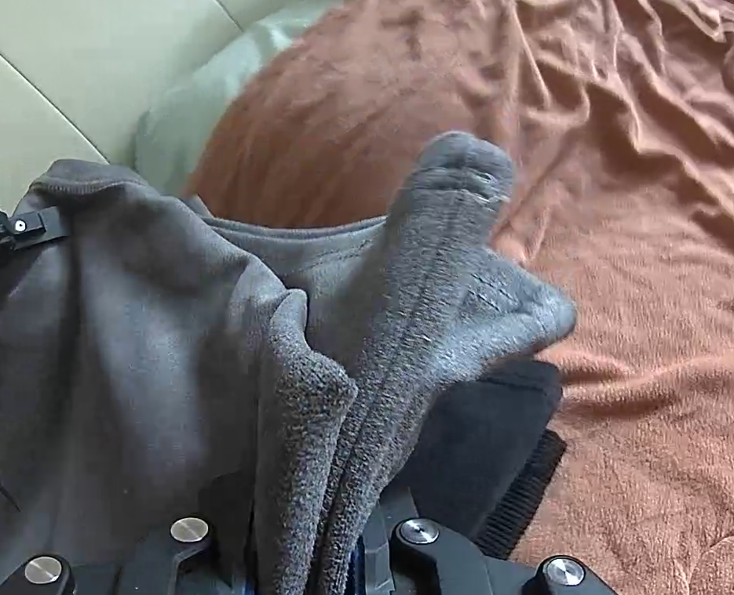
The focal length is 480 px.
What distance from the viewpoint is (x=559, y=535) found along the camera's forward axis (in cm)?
17.0

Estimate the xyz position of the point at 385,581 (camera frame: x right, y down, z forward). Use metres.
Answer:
(0.004, 0.046, 0.070)

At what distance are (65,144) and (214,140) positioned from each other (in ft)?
0.68

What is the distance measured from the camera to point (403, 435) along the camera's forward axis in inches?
3.33

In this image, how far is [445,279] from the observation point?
91 millimetres

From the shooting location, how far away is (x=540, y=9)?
27.0cm

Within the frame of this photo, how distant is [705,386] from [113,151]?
51.3 centimetres

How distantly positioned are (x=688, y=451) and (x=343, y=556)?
173 millimetres

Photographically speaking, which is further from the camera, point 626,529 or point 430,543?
point 626,529

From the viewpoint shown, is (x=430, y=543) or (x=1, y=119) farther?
(x=1, y=119)

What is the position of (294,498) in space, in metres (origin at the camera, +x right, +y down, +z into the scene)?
(-0.011, 0.032, 0.073)

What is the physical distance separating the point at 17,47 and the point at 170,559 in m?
0.49

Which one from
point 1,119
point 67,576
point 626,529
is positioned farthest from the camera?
point 1,119

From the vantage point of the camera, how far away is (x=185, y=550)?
0.07 meters

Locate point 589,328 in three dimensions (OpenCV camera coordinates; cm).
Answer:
(10.5, 1.4, 21.4)

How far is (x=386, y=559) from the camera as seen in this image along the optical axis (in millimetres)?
74

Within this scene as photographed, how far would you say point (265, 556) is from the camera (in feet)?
0.23

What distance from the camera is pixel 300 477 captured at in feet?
0.24

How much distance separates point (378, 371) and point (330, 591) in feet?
0.13

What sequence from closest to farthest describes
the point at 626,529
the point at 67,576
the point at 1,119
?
the point at 67,576, the point at 626,529, the point at 1,119

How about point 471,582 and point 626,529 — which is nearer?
point 471,582

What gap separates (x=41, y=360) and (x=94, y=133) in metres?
0.36

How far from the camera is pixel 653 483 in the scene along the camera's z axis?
0.553 ft
